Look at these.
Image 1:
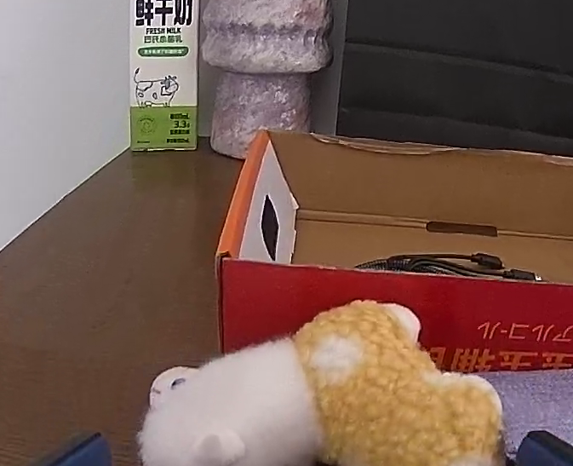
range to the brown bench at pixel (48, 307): 36.5 centimeters.
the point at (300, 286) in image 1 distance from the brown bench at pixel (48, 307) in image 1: 17.9 centimeters.
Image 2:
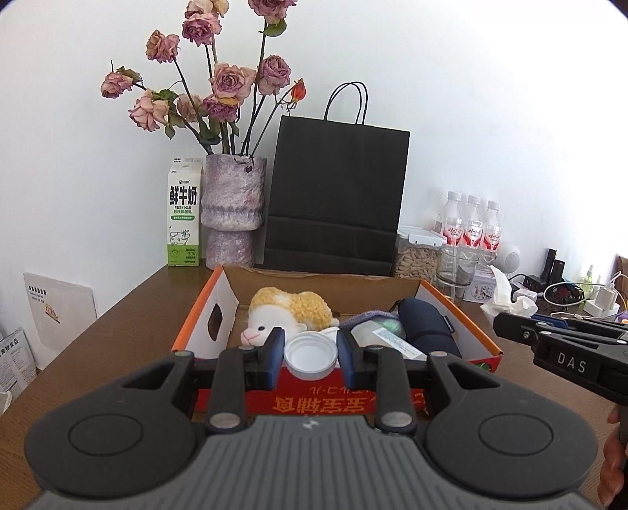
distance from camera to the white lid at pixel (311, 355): 13.6 centimeters.
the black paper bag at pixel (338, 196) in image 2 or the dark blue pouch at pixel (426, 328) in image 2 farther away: The black paper bag.
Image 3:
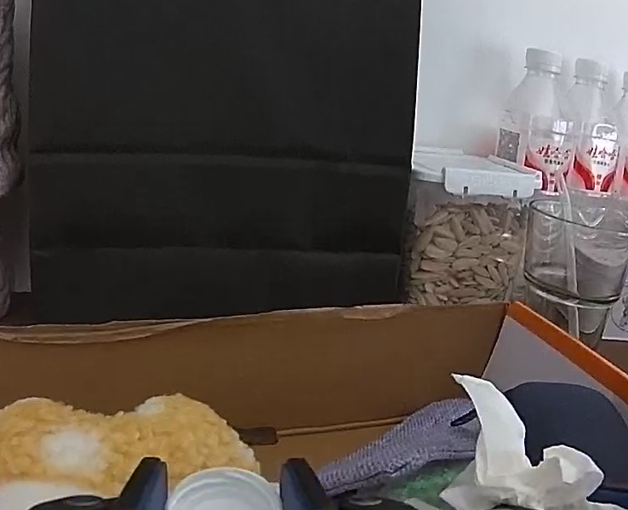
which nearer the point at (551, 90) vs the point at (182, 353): The point at (182, 353).
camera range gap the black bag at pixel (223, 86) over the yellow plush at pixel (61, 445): 21.3 centimeters.
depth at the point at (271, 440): 31.1 centimeters.
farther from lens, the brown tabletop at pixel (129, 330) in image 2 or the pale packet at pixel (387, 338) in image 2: The brown tabletop.
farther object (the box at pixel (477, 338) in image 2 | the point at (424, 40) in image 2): The point at (424, 40) in image 2.
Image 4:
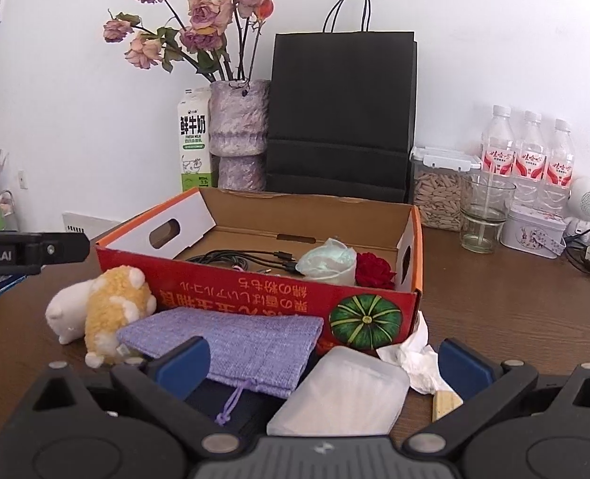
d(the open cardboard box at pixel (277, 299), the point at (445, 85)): 51.6 centimeters.
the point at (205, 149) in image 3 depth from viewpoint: 39.8 centimeters.
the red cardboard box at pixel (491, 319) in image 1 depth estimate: 27.1 centimeters.
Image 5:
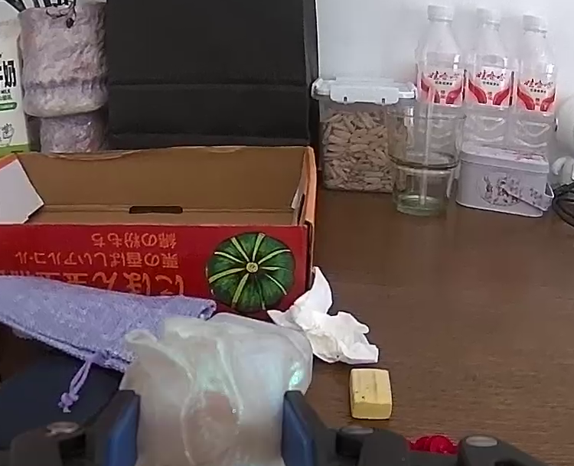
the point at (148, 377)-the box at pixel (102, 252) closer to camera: The point at (148, 377).
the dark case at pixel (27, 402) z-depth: 24.7 centimeters.
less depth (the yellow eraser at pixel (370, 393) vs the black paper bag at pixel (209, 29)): The yellow eraser.
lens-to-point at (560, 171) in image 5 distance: 66.6 centimeters.
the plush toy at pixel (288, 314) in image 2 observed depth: 31.7 centimeters.
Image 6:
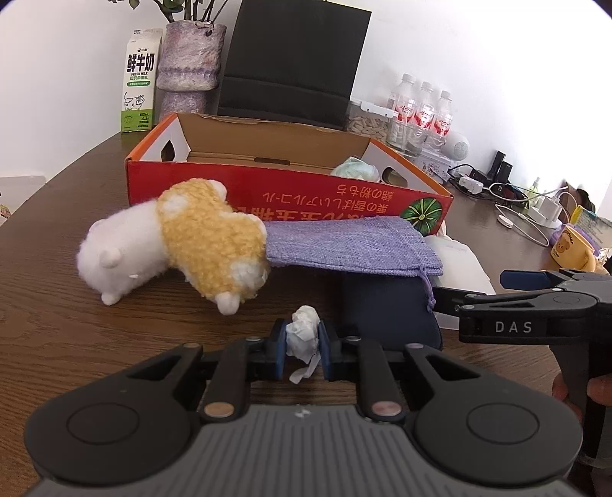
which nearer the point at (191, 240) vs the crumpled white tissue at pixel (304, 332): The crumpled white tissue at pixel (304, 332).
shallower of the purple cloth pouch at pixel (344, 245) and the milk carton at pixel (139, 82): The purple cloth pouch.
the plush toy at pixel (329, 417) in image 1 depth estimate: 21.8 centimeters.
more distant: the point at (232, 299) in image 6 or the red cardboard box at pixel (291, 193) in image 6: The red cardboard box at pixel (291, 193) in image 6.
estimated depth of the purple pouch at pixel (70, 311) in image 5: 29.7 centimeters.
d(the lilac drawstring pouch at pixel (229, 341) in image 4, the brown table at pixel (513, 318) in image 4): 29.6 centimeters.
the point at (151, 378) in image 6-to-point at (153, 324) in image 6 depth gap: 8.9 centimeters.
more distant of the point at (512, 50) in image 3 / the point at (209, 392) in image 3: The point at (512, 50) in image 3.
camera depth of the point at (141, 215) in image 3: 40.0 centimeters.
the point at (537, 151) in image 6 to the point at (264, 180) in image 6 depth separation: 49.6 centimeters.
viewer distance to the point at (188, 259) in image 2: 59.2 centimeters.
